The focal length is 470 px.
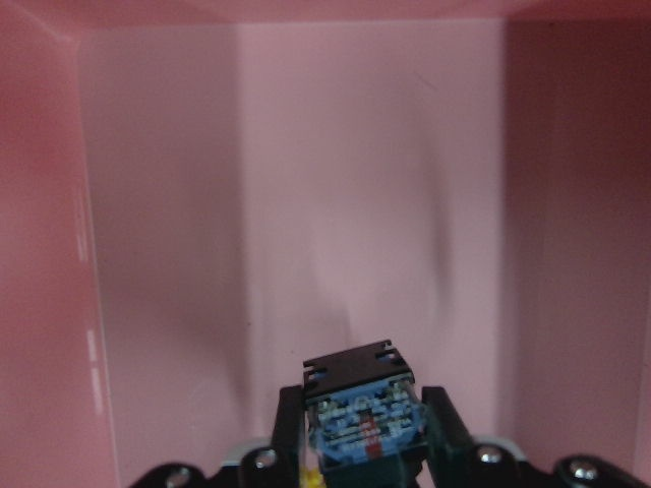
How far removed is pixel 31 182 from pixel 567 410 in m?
0.23

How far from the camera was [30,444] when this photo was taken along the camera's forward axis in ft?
0.63

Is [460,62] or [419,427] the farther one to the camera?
[460,62]

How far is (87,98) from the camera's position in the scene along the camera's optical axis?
17.3 centimetres

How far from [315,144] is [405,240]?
0.05 metres

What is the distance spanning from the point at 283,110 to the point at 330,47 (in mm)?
28

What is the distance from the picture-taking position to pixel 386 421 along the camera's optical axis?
0.14 metres

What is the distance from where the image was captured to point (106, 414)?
19.0 cm

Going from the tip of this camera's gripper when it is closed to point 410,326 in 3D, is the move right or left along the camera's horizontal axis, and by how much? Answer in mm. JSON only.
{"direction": "right", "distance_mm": 21}

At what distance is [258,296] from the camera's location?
185 mm

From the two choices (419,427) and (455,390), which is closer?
(419,427)

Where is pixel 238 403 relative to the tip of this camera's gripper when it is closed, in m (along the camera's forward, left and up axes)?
(0.031, 0.048, -0.006)

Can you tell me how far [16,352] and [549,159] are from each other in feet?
0.72

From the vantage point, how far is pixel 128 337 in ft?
0.61

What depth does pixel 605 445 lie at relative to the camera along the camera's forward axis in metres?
0.20

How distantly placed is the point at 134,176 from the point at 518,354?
0.17 m

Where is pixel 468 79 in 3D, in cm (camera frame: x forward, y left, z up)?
(17.3, -5.2, 6.1)

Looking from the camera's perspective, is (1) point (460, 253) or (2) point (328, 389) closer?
(2) point (328, 389)

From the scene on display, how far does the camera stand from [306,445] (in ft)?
0.48

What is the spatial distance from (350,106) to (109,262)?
0.11 m

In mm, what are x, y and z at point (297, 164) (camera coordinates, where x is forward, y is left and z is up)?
(177, 11, 31)

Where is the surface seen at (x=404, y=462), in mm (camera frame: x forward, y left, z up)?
(138, -23, -63)

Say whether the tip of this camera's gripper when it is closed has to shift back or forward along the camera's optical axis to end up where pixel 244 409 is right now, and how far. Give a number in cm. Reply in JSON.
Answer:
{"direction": "forward", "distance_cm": 3.1}

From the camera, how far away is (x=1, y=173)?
0.18 meters

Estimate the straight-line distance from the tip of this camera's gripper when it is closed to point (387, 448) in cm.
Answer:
2.3
